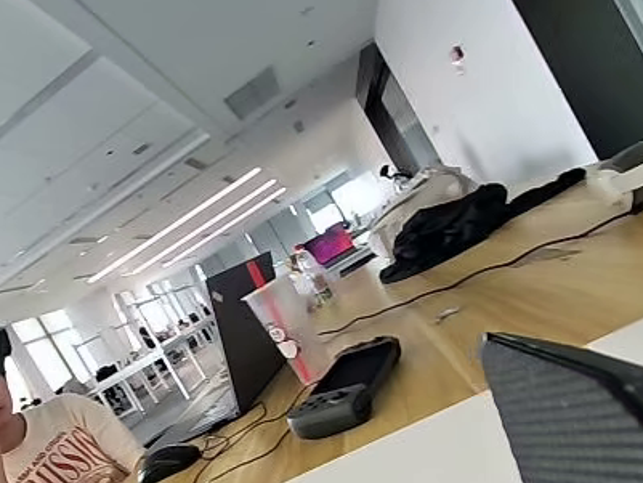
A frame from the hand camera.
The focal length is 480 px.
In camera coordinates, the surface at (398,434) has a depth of 43.7 centimetres.
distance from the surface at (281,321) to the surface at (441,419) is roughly 35.7 centimetres
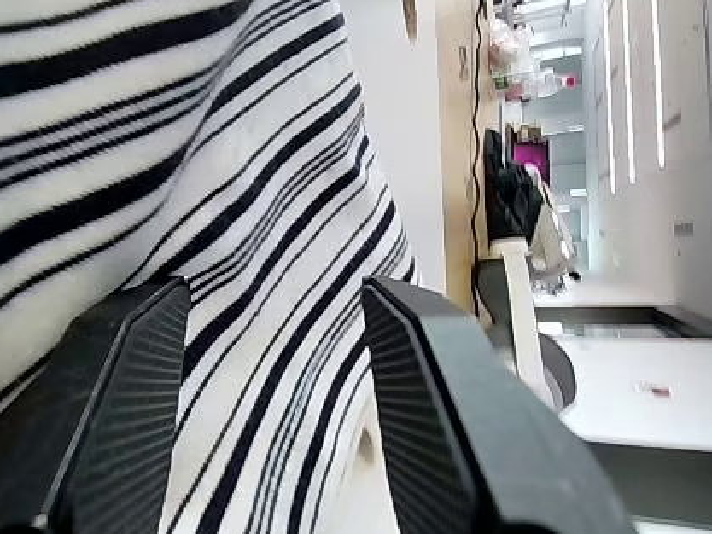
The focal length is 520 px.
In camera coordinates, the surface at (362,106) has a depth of 21.4 centimetres.
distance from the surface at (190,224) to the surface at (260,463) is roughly 6.9 centimetres
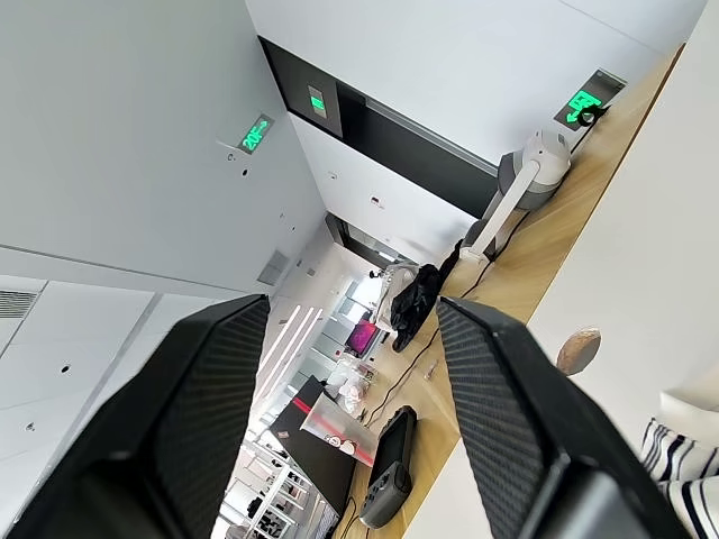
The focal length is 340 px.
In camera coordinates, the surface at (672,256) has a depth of 26.3 centimetres.
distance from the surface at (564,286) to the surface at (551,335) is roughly 6.6 centimetres
